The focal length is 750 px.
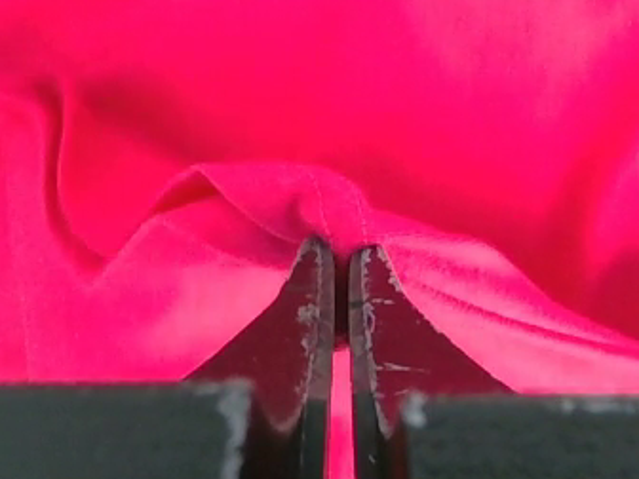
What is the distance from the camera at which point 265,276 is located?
0.627 ft

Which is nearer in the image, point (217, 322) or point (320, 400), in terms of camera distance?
point (320, 400)

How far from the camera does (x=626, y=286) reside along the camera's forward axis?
0.228 metres

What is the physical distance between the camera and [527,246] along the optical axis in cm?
22.5

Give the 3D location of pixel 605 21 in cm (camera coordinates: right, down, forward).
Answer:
(7.8, -6.0, 19.6)

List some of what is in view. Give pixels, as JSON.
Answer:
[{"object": "cloth", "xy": [290, 206]}]

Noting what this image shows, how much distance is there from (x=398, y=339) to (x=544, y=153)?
5.42 inches

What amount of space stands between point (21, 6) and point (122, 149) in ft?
0.154

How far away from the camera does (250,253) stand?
0.195 meters

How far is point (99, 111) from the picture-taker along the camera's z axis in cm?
21.2

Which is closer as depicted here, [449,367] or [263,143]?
[449,367]

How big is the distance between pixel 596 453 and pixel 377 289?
0.258 ft

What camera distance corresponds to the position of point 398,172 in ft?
0.718

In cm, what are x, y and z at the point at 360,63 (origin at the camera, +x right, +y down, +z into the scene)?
(1.1, -5.0, 20.5)

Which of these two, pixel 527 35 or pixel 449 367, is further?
pixel 527 35

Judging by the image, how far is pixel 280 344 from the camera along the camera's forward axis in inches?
3.64

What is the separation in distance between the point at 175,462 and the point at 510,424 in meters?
0.015

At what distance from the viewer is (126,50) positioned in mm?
203
